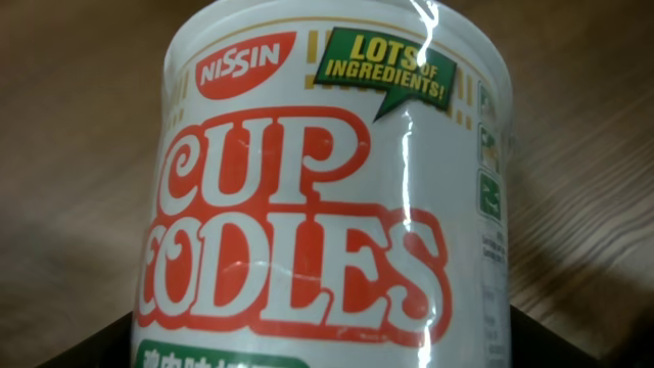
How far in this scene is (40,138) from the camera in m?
0.359

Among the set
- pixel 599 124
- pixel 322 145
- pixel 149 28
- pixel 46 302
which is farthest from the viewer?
pixel 599 124

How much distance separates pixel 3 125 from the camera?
1.171 feet

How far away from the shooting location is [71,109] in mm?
366

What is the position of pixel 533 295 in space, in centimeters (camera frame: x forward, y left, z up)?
(38.8, -24.2, -13.1)

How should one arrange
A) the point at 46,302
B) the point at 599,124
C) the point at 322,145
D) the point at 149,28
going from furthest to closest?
1. the point at 599,124
2. the point at 149,28
3. the point at 46,302
4. the point at 322,145

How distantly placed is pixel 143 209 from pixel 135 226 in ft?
0.066

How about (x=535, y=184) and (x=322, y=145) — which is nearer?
(x=322, y=145)

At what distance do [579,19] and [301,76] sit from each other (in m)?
0.549

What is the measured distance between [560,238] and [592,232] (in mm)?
44

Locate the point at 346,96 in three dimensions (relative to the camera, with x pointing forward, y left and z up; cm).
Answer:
(6.3, -0.3, 1.7)

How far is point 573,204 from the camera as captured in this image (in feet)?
1.336

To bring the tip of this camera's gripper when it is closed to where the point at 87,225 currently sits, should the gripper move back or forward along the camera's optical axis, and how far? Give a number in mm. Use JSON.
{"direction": "forward", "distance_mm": 256}

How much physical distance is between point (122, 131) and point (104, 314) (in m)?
0.196

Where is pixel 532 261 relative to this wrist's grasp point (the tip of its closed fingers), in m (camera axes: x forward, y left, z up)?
(0.298, -0.245, -0.057)

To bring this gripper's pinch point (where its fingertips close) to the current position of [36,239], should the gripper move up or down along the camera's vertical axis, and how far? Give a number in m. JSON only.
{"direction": "down", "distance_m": 0.024}

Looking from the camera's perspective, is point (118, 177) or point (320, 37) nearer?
point (320, 37)

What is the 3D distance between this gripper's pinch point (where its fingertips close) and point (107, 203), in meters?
0.354

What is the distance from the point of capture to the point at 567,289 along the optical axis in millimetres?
393

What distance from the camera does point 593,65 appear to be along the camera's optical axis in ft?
1.425

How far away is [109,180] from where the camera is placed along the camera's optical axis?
1.181ft

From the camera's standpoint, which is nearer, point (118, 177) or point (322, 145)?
point (322, 145)

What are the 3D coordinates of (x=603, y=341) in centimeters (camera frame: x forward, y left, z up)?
(39.0, -32.6, -18.6)

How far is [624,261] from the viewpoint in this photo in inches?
15.94

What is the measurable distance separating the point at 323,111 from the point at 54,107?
0.434m

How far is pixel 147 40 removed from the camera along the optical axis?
383mm

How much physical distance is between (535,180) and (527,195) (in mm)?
23
